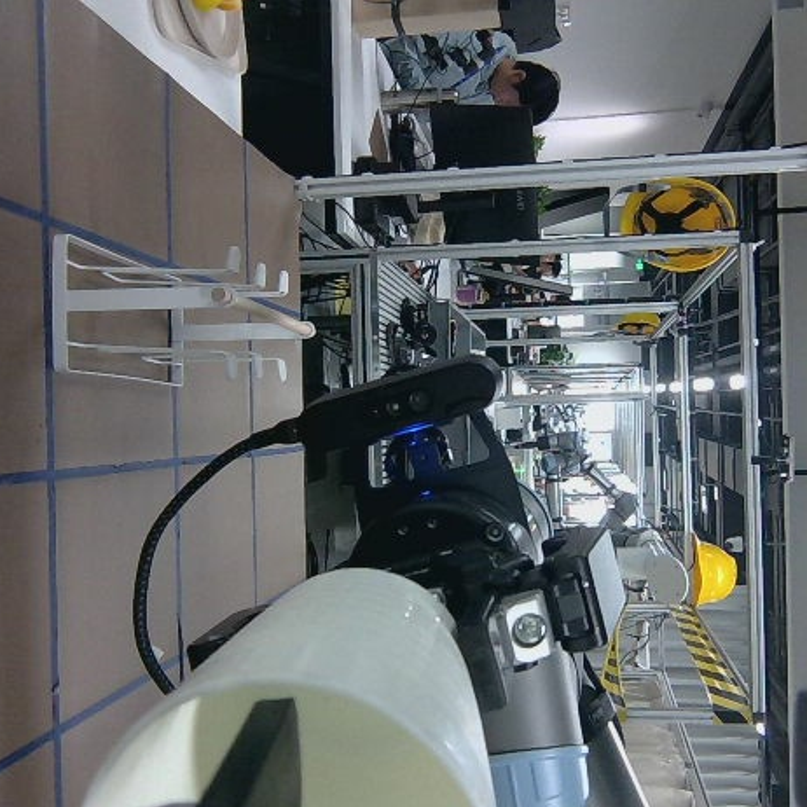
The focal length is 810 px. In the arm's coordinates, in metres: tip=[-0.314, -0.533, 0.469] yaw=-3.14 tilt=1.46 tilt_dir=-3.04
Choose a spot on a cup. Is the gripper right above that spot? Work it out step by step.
Cup: at (371, 697)
Going straight down, the gripper lands at: (468, 708)
Offset right in the picture ≈ -0.028 m
Offset up in the picture ≈ 0.012 m
Picture right, in the arm's axes = (cos(yaw), sin(yaw)) = (cos(-3.14), sin(-3.14)) = (-1.000, -0.002)
Picture up, in the arm's axes = (-sin(yaw), cos(yaw)) = (0.002, -1.000)
Move = offset right × picture right + offset up × picture up = -0.028 × (-1.000, -0.002) + 0.012 × (0.002, -1.000) = (0.028, -0.012) m
Target = tip + move = (-0.314, -0.533) + (0.028, -0.012) = (-0.286, -0.545) m
Distance to move = √(0.028² + (-0.012)²) = 0.030 m
Lined up (within 0.02 m)? 0.030 ≥ 0.02, so no
